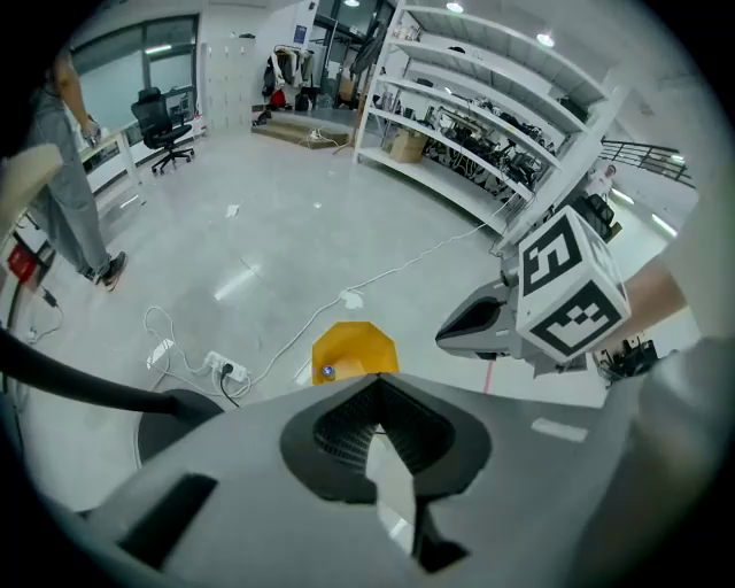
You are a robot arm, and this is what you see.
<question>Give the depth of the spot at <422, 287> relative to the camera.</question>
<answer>Around 0.98 metres.</answer>
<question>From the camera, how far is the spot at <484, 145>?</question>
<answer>Around 1.19 metres.</answer>
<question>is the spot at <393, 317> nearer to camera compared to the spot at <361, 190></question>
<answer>Yes.</answer>
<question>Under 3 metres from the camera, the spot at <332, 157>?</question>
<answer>Yes.</answer>
